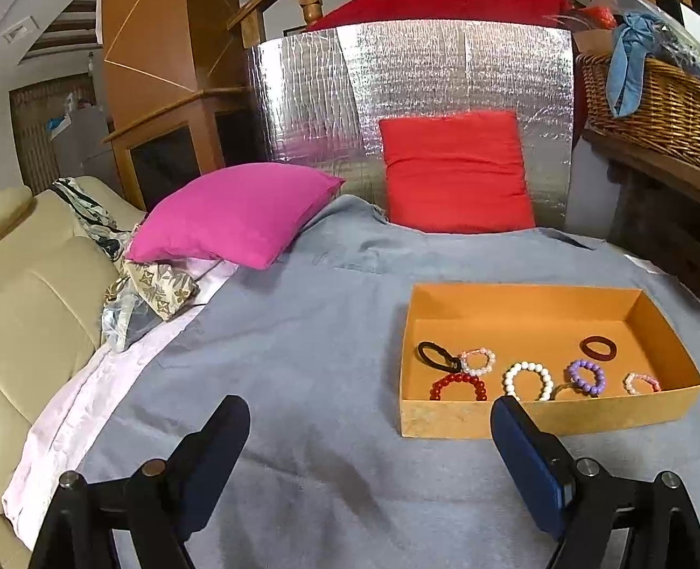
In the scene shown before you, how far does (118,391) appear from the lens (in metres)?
0.435

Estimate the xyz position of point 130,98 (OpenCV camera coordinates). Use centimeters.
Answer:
(-70.0, -60.2, 75.6)

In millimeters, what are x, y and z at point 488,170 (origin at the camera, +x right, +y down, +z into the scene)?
(370, -315, 804)

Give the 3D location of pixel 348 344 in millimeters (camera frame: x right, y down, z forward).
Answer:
(-3, 83, 452)

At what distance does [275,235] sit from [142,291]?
0.341 meters

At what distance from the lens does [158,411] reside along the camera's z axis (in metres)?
0.379

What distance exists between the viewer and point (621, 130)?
51.1cm

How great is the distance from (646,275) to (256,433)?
2.439 feet

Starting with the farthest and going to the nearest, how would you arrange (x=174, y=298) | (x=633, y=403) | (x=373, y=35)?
(x=373, y=35) > (x=174, y=298) > (x=633, y=403)

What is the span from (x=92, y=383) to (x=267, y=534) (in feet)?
1.531

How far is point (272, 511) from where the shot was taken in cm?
25.6

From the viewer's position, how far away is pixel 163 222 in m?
0.579

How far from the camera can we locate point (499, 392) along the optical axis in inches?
12.99

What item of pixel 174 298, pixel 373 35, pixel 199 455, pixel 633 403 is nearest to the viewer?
pixel 199 455

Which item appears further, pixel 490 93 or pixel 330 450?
pixel 490 93

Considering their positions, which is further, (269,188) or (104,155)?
(104,155)

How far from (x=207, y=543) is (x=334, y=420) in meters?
0.199

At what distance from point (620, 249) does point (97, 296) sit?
4.150 ft

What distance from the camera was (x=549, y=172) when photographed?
2.881 ft

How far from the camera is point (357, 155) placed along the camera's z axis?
100.1cm

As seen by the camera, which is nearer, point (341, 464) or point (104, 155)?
point (341, 464)

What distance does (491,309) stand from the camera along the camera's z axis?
1.418 ft

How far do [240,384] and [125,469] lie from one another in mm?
205
